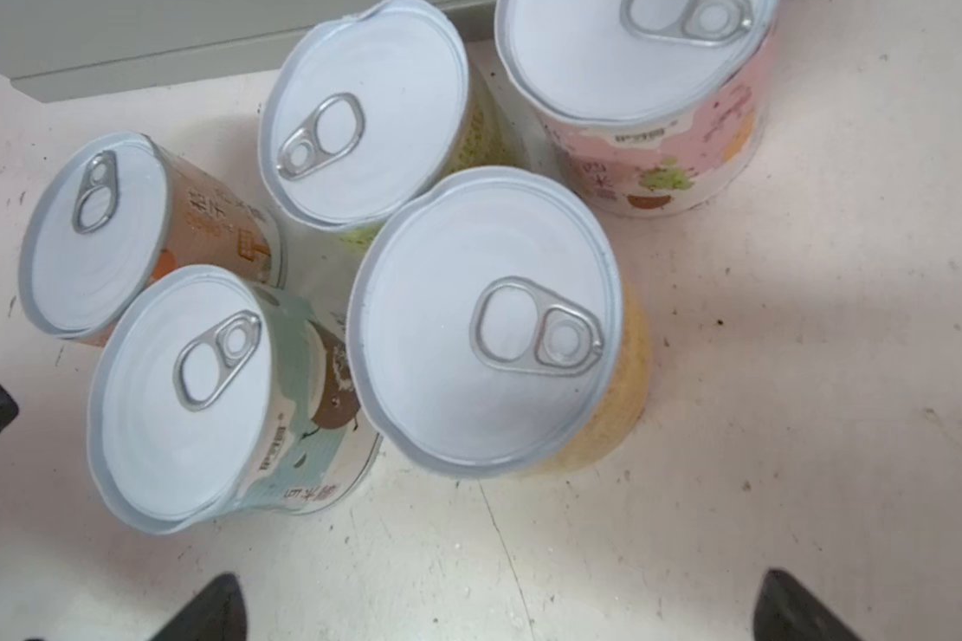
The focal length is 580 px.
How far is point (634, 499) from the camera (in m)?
0.179
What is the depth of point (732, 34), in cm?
14.3
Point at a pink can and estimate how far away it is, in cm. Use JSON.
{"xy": [636, 12], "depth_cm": 15.4}
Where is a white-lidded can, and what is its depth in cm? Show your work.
Position in the image: (226, 424)
Edges: (205, 265), (242, 509)
Span in pixels = sqrt((242 - 205)^2 + (509 - 265)^2) = 247 px
True span: about 7.1 cm
Distance from the camera = focal length * true span / span in pixels = 580 * 7.1 / 247 = 16.7 cm
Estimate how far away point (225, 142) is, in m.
0.290
